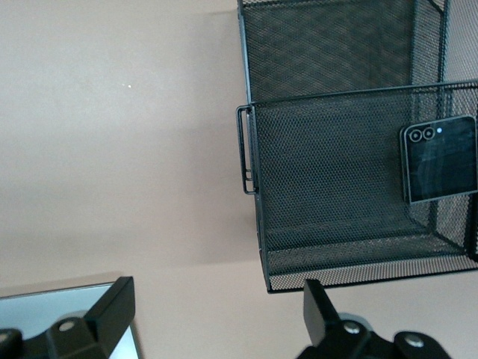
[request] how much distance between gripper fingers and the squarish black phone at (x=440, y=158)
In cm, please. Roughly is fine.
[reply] Around 26 cm, I'd say.
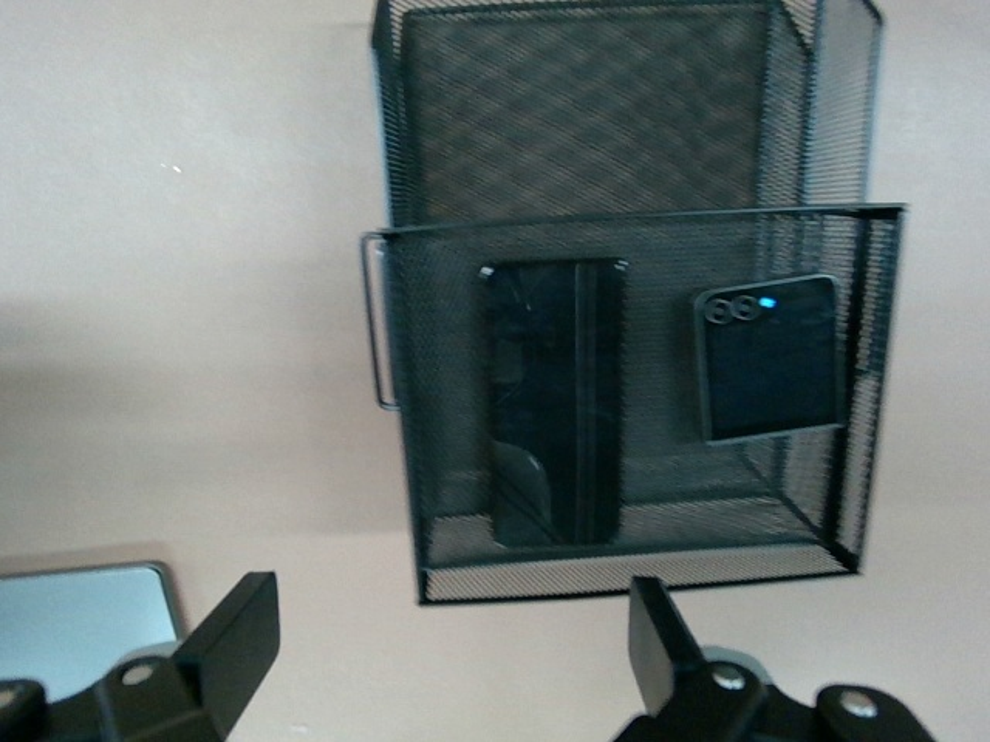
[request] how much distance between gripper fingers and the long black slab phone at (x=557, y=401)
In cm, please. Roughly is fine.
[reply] Around 16 cm, I'd say.
